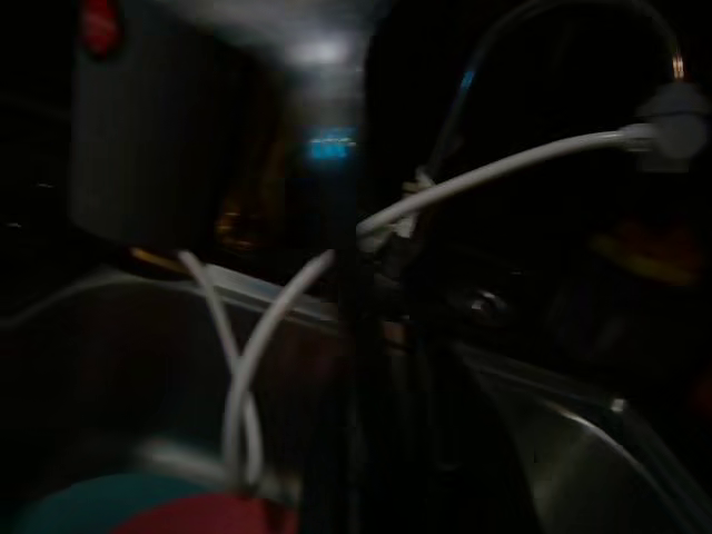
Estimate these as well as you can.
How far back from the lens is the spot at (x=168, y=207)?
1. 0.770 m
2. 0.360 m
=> 2
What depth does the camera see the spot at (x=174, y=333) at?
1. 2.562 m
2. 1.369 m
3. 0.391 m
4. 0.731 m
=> 3
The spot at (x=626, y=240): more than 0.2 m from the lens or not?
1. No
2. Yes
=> 2
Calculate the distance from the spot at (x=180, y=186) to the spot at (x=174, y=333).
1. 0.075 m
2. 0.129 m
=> 2
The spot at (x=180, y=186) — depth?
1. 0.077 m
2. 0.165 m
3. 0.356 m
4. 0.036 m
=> 3
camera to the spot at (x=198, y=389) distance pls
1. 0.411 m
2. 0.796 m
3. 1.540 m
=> 1
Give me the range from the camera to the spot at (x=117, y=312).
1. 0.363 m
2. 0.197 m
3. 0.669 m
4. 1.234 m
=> 1
